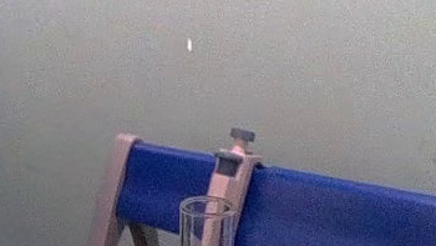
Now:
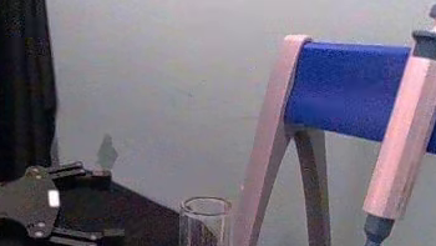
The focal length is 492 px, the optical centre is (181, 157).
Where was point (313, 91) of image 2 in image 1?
[140, 188]
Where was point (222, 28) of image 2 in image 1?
[67, 109]
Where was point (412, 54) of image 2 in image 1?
[216, 170]
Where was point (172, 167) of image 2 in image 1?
[19, 242]
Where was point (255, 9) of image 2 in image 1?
[98, 95]
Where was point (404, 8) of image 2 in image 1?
[223, 109]
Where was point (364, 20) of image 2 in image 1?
[191, 116]
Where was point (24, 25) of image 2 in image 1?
out of view
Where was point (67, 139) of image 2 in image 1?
out of view
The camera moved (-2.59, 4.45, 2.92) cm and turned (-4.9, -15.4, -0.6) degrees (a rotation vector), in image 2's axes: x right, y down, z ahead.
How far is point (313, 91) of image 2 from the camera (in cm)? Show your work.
Same point in image 1: (140, 188)
Lens distortion: small
Corrected for the turn = (140, 188) rotated by (4.9, 15.4, 0.6) degrees = (273, 146)
Parallax in y = 146 − 91 = 55 px
Pixels from centre = 146 − 157 = -11 px
Depth = (focal length × move down − pixels from centre × move ahead) ÷ parallax = (492 × 4.45 − (-11) × 2.92) ÷ 55 = (2189.4 − (-32.12)) ÷ 55 = 2221.52 ÷ 55 = 40.4 cm
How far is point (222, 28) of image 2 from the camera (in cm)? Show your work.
Same point in image 1: (67, 109)
Lens distortion: small
Corrected for the turn = (67, 109) rotated by (4.9, 15.4, 0.6) degrees = (201, 67)
Parallax in y = 67 − 28 = 39 px
Pixels from centre = 67 − 157 = -90 px
Depth = (focal length × move down − pixels from centre × move ahead) ÷ parallax = (492 × 4.45 − (-90) × 2.92) ÷ 39 = (2189.4 − (-262.8)) ÷ 39 = 2452.2 ÷ 39 = 62.9 cm
